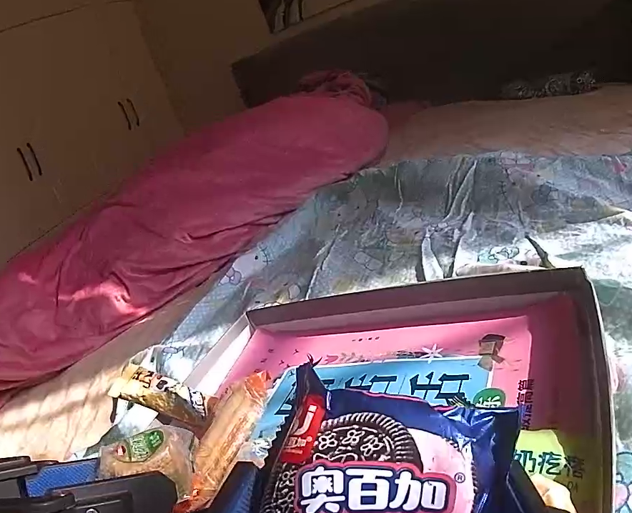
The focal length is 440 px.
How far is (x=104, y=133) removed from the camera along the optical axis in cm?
251.9

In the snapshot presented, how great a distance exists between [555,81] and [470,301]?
1562 mm

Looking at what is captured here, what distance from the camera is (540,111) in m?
1.107

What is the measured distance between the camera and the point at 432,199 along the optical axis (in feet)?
1.926

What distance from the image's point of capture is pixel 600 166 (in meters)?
0.492

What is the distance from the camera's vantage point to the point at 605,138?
2.233 ft

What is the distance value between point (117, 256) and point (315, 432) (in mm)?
709

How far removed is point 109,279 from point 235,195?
0.937 ft

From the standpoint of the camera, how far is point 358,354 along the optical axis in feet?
1.079

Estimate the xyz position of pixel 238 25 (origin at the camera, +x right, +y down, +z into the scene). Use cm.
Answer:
(-51.9, -146.5, 245.6)

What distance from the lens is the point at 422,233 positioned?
19.69 inches

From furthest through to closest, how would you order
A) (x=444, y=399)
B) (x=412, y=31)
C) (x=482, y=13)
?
(x=412, y=31), (x=482, y=13), (x=444, y=399)

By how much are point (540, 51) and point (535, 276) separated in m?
1.787

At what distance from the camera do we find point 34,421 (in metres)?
0.504

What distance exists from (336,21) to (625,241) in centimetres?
217.3

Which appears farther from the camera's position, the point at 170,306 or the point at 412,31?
the point at 412,31

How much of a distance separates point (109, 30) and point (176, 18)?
18.94 inches

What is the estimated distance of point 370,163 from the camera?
3.646 feet

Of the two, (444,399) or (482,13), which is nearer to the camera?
(444,399)

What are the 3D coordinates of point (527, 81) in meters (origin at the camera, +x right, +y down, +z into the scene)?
(0.838, -0.786, 1.596)

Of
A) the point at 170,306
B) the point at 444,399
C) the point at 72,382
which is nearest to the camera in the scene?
the point at 444,399

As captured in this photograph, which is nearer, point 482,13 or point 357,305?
point 357,305

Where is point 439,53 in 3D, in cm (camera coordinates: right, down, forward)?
(53.1, -99.0, 186.9)
